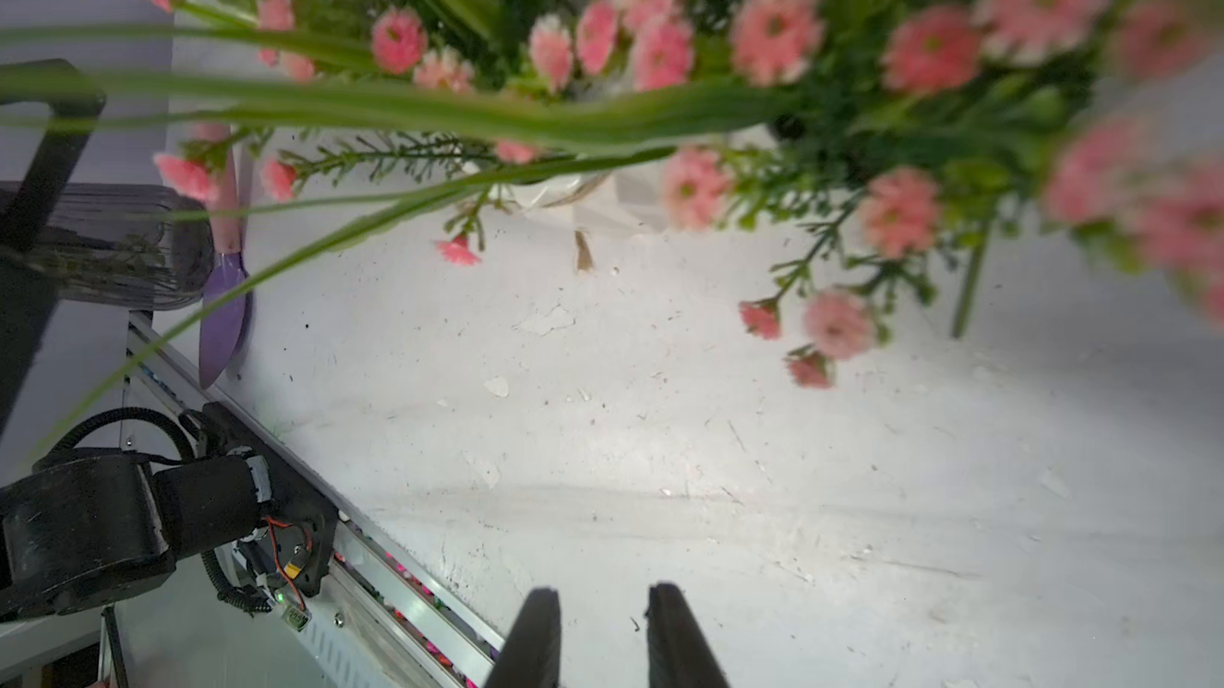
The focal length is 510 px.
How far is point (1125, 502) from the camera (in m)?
0.152
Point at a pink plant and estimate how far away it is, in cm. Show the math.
Location: (775, 36)
Edges: (729, 38), (823, 28)
Size in pixels = sqrt((823 - 729)^2 + (38 - 28)^2) = 95 px
Physical size ≈ 1.1 cm
Distance = focal length * physical size / size in pixels = 510 * 1.1 / 95 = 5.9 cm
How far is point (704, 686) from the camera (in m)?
0.068
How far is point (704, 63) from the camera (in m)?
0.069
